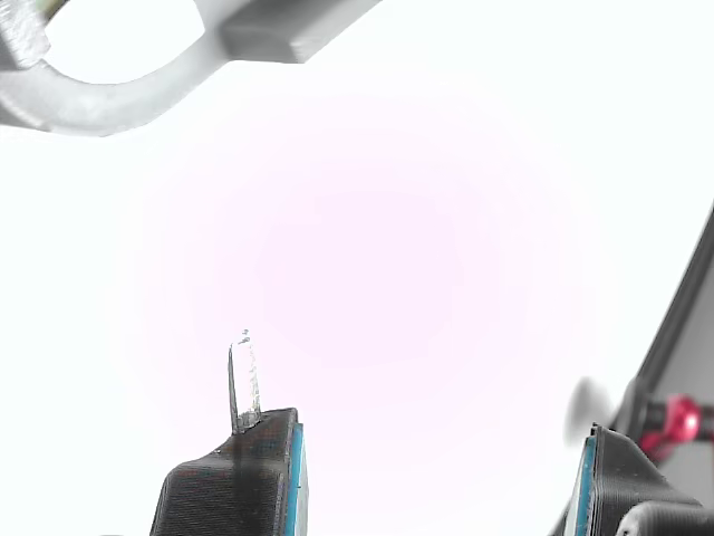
the surface at column 103, row 75 camera depth: 12.7 cm
farthest of the surface at column 37, row 38 and the surface at column 162, row 21: the surface at column 162, row 21
front-most of the surface at column 133, row 83, the surface at column 700, row 354: the surface at column 133, row 83
